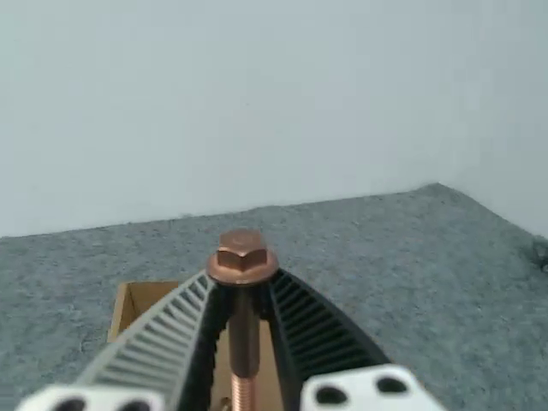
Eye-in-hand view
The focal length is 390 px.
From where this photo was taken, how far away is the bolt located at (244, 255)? 0.114 m
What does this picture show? It shows a robot gripper holding a copper-coloured hex bolt over a tan box on a grey surface.
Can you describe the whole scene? A gripper with two dark, ribbed fingers holds a copper-coloured bolt upright, with its flanged hex head at the top. Behind and below it is an open tan box on a mottled grey surface. A plain pale wall fills the background, and a dark object sits at the right edge.
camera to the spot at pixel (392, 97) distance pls 0.615 m
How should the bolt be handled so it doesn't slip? Keep a firm, even grip on its shank just below the head, and move it steadily.
